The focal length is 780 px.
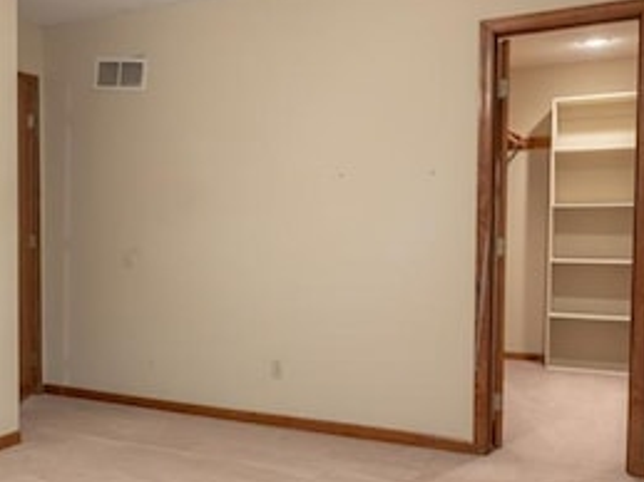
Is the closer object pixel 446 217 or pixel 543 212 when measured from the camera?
pixel 446 217

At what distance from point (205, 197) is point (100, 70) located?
1118mm

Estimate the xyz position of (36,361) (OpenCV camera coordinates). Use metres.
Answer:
(-1.94, 0.81, 5.05)

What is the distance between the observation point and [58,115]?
501 cm

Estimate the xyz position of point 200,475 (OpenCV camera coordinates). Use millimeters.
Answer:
(-548, 1045, 3384)

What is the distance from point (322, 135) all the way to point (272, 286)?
0.89 meters

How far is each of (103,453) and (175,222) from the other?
1.52 metres

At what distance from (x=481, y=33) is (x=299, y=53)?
971 millimetres

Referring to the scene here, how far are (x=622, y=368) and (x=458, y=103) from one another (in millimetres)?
3465

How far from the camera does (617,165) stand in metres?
6.69

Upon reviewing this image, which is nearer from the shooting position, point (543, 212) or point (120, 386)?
point (120, 386)

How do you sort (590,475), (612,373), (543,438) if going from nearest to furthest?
1. (590,475)
2. (543,438)
3. (612,373)

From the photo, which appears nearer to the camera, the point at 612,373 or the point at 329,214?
the point at 329,214

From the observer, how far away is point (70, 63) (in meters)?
4.96

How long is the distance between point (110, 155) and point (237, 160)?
920 mm

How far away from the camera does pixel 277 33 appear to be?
4.34m

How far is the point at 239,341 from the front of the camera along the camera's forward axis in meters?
4.48

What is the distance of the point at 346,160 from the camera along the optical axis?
4.21 metres

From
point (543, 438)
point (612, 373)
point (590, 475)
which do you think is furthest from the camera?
point (612, 373)

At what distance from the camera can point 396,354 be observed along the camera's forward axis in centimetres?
409

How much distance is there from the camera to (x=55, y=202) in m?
5.04

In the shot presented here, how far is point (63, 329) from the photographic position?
16.6 ft

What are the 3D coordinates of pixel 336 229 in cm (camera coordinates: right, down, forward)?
(6, -6, 424)
